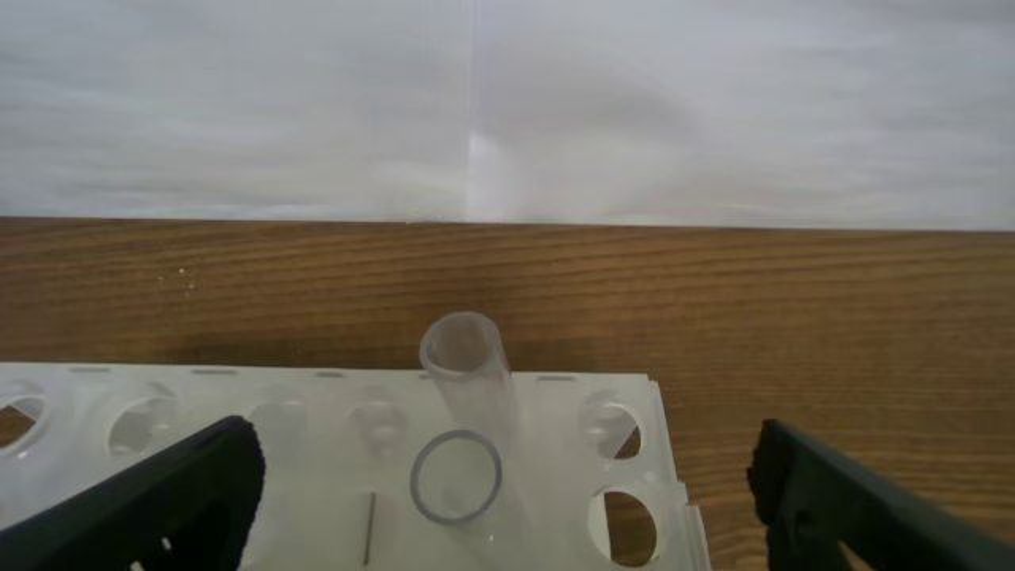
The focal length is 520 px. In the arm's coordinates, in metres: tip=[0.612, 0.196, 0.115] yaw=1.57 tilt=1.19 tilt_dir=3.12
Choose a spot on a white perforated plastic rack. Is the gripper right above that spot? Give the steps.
White perforated plastic rack: at (403, 490)
Where the gripper would land: (498, 506)
Offset right in the image ≈ -0.024 m
Offset up in the image ≈ 0.003 m
Image right, in the arm's axes = (cos(yaw), sin(yaw)) = (cos(1.57), sin(1.57)) = (0.001, 1.000)
Image up, in the arm's axes = (-sin(yaw), cos(yaw)) = (-1.000, 0.001)
Move = offset right × image right + offset up × image up = -0.024 × (0.001, 1.000) + 0.003 × (-1.000, 0.001) = (-0.003, -0.024) m
Target = tip + move = (0.612, 0.196) + (-0.003, -0.024) = (0.609, 0.172) m
Length of the move = √((-0.003)² + (-0.024)²) = 0.024 m
Lined up (within 0.02 m)? 0.024 ≥ 0.02, so no
